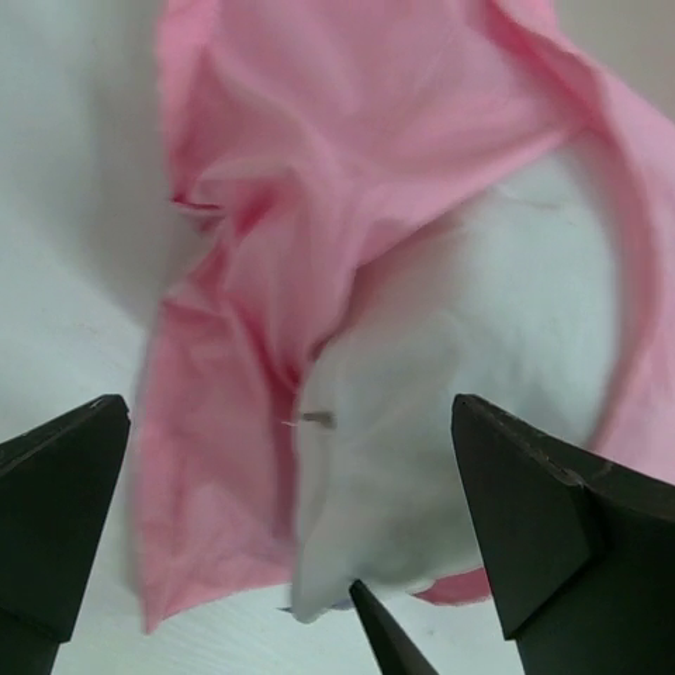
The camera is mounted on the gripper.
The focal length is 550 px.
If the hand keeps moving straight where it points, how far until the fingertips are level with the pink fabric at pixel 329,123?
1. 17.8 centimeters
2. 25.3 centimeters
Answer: 1.
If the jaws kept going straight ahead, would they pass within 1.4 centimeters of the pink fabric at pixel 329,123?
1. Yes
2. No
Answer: 2.
